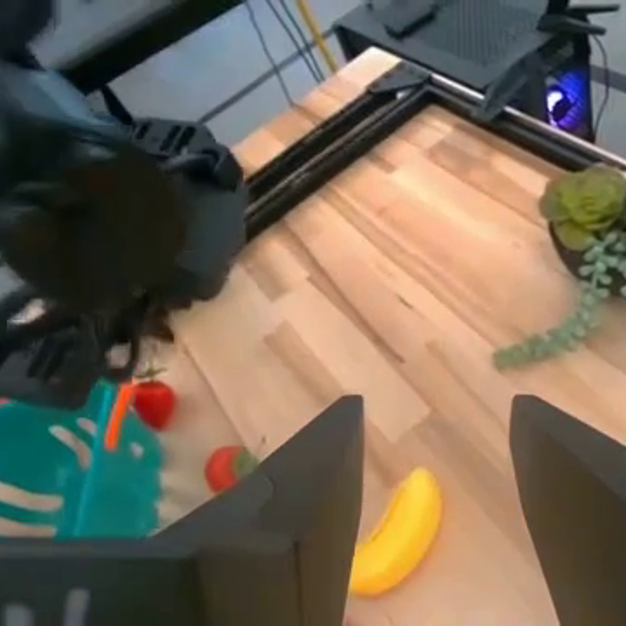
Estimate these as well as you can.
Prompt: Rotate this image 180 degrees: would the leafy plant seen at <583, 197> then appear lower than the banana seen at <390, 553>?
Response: Yes.

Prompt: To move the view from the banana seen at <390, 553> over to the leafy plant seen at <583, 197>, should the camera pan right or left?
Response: Right.

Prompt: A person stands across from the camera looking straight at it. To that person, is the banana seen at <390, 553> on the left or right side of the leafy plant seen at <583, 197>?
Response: Right.

